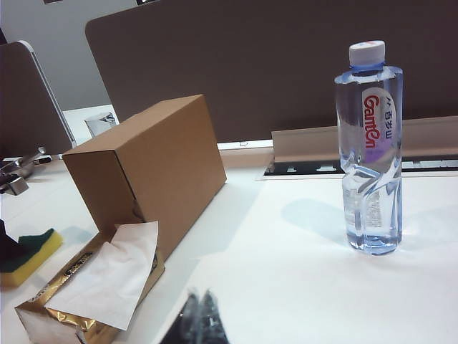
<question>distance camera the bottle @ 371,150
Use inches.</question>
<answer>12.8 inches</answer>
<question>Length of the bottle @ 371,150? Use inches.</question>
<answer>9.2 inches</answer>
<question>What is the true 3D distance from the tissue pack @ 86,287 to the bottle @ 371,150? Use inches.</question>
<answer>13.0 inches</answer>
